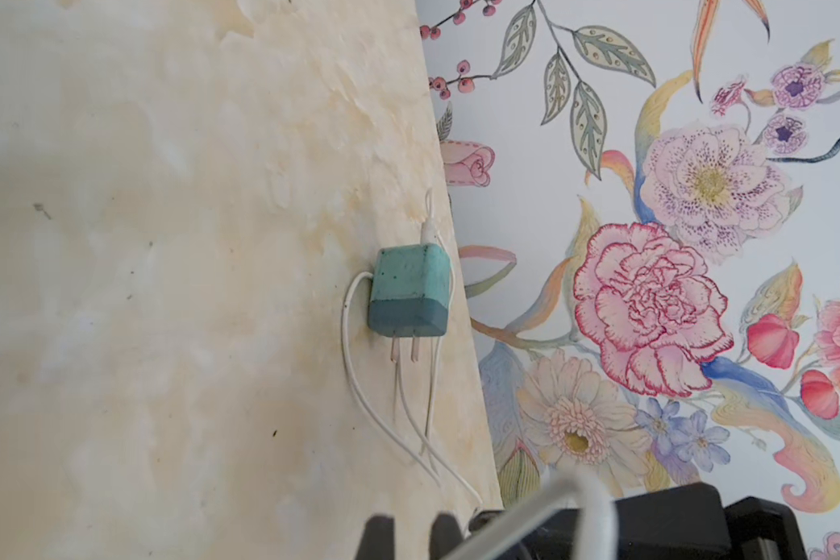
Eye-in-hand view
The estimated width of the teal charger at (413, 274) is 45 millimetres.
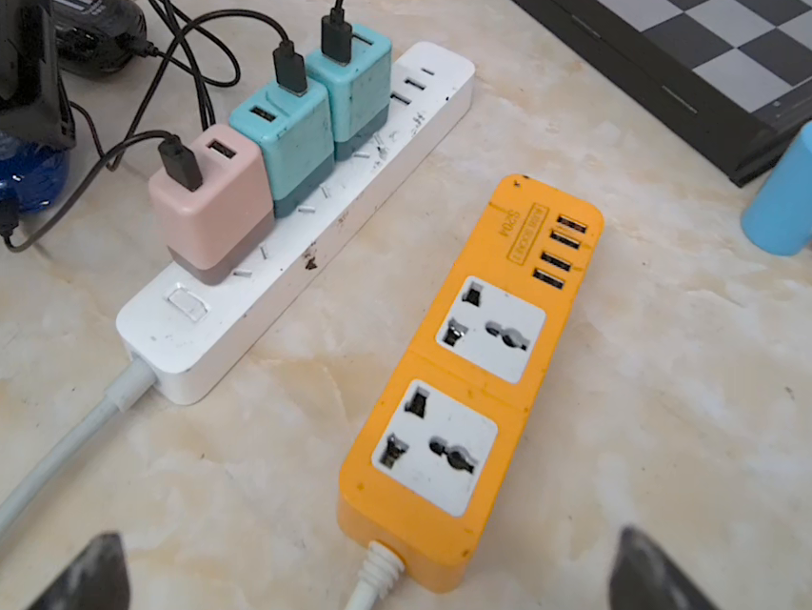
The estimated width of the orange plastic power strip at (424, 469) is 49 millimetres.
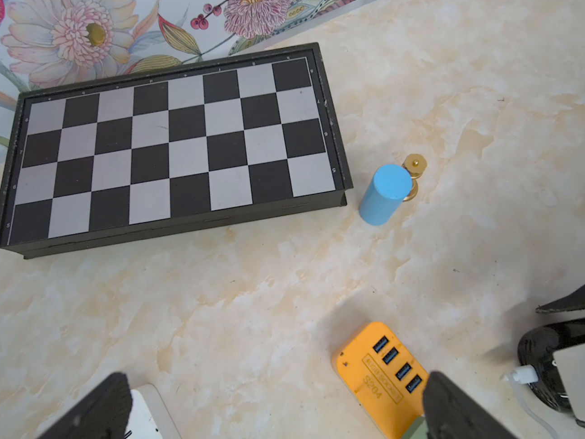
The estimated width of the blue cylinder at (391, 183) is 27 millimetres.
